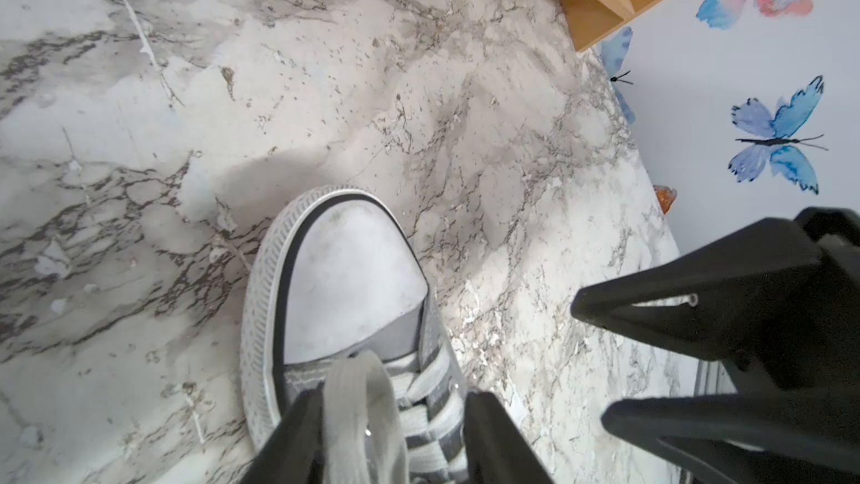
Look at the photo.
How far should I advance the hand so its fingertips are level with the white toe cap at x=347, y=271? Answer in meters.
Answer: 0.051
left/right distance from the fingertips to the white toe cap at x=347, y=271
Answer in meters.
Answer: left 0.018
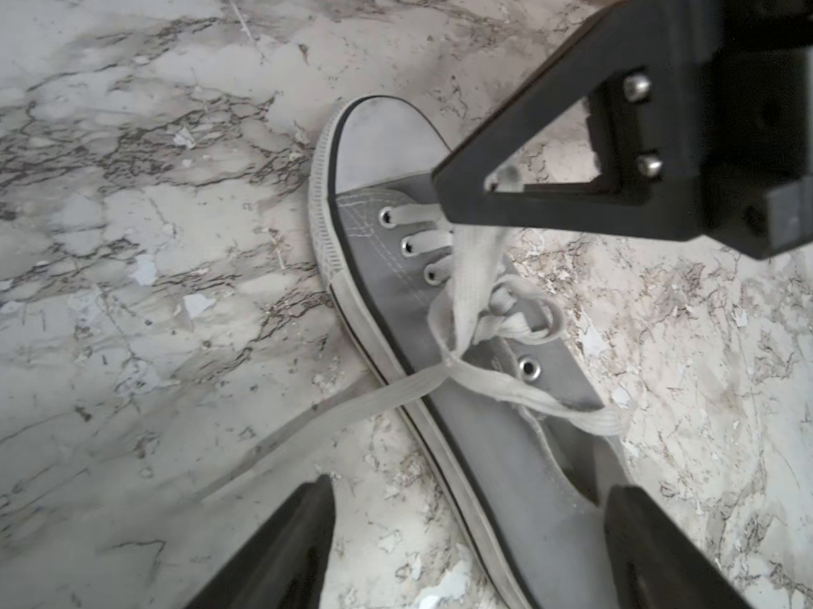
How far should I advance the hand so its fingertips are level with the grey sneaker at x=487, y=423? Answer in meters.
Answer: 0.070
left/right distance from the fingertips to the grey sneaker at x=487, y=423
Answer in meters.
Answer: right 0.008
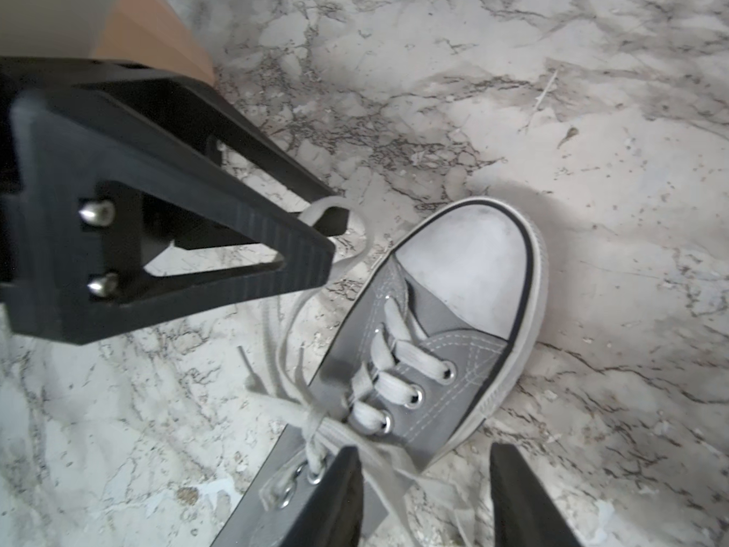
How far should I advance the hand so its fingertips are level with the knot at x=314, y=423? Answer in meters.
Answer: 0.045
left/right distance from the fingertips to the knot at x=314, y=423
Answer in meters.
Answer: left 0.044
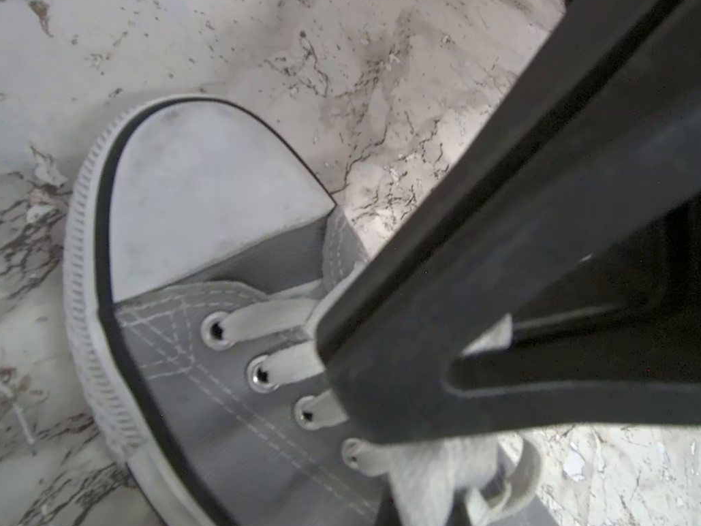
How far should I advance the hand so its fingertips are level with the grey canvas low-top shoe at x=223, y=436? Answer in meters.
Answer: 0.022
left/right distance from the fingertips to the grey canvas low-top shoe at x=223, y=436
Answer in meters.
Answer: left 0.050
